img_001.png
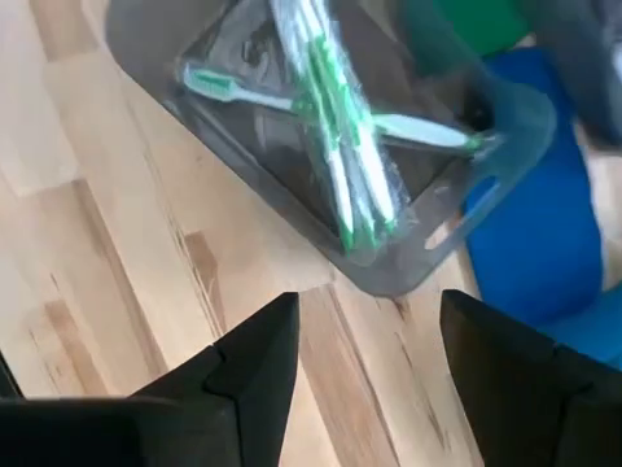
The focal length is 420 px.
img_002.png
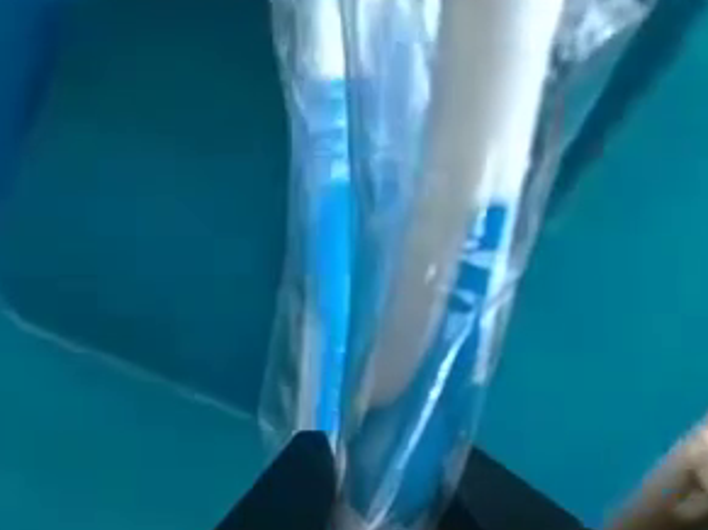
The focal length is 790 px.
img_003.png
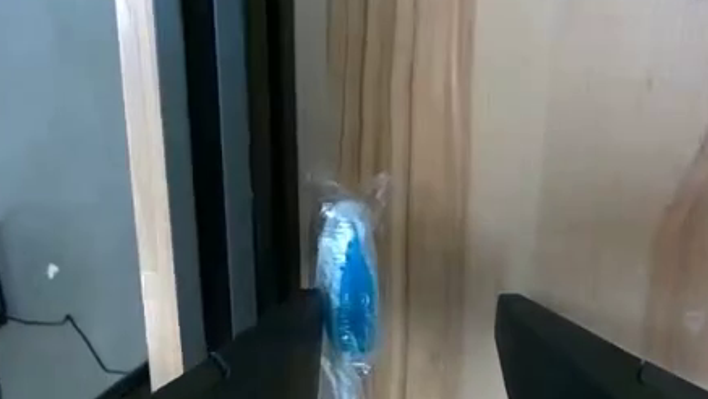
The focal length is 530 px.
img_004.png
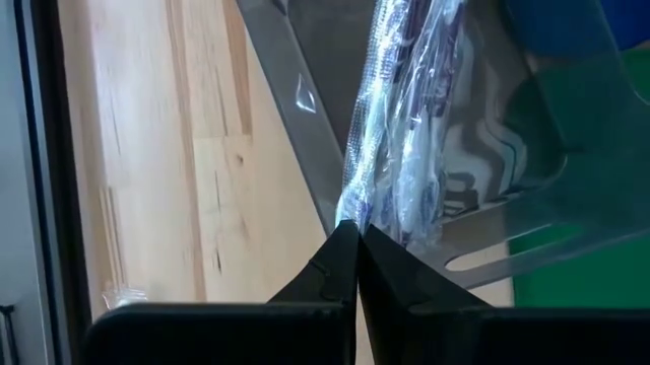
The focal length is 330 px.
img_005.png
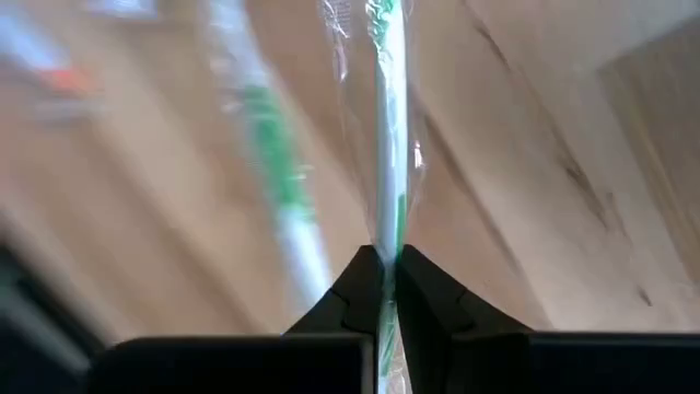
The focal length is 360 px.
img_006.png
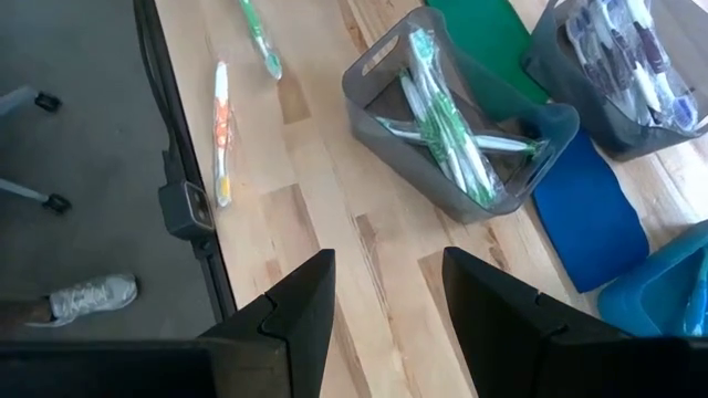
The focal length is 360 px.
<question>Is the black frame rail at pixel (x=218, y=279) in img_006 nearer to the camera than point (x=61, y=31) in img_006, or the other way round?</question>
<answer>the black frame rail at pixel (x=218, y=279) in img_006</answer>
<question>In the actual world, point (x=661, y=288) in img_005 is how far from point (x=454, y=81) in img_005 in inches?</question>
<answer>~4.8 inches</answer>
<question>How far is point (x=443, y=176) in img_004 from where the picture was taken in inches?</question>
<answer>~7.7 inches</answer>
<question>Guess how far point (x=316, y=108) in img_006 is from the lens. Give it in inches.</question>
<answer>~16.2 inches</answer>
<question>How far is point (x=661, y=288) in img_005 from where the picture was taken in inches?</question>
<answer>~5.8 inches</answer>
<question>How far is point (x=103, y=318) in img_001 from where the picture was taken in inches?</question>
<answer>~11.5 inches</answer>
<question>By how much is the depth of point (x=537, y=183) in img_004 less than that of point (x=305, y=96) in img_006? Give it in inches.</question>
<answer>8.8 inches</answer>
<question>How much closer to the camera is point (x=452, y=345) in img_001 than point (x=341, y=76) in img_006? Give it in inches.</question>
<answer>13.0 inches</answer>
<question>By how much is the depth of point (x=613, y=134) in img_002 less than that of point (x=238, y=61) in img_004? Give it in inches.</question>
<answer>1.8 inches</answer>
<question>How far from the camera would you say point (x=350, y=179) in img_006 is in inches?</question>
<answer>~15.4 inches</answer>
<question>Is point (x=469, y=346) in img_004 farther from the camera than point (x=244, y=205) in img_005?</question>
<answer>no</answer>
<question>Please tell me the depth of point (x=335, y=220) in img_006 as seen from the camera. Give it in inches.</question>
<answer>~14.8 inches</answer>
